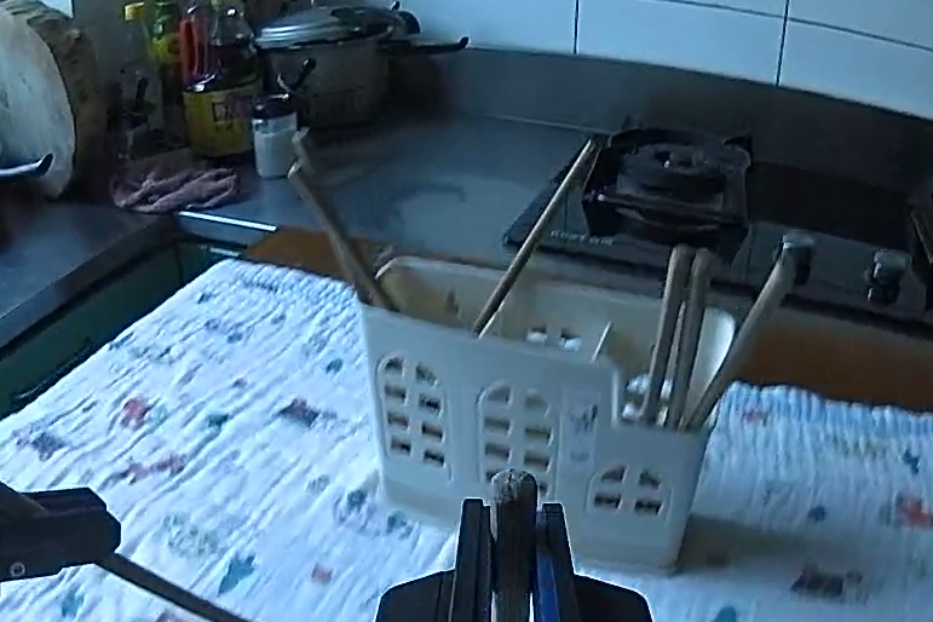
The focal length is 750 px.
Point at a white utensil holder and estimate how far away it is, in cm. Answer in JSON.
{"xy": [540, 396], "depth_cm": 36.6}
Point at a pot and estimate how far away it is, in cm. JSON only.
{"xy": [352, 41], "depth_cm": 106.1}
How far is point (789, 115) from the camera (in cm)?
103.9
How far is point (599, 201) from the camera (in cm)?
90.8
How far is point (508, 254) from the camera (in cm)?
78.8
